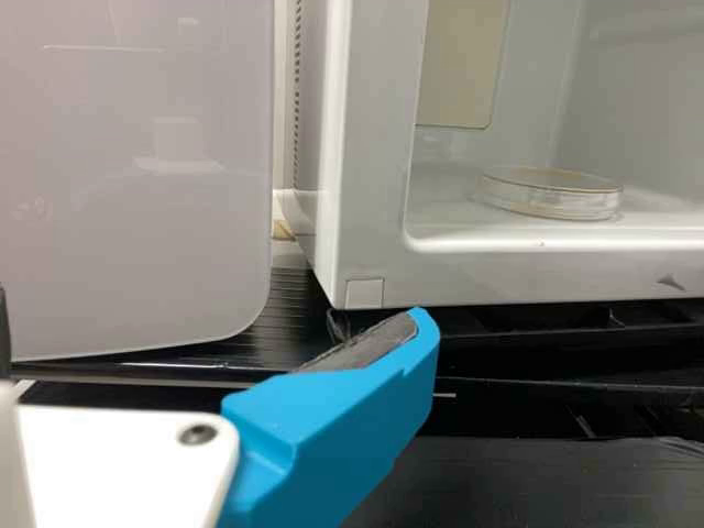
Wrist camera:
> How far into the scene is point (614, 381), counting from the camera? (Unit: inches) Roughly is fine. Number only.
11
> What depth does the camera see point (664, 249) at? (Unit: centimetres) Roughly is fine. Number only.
27
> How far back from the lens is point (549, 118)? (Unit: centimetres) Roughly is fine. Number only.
53
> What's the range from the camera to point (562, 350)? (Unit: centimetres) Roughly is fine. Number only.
28
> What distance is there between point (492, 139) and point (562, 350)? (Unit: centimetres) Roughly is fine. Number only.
32
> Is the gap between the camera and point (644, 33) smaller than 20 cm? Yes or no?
no
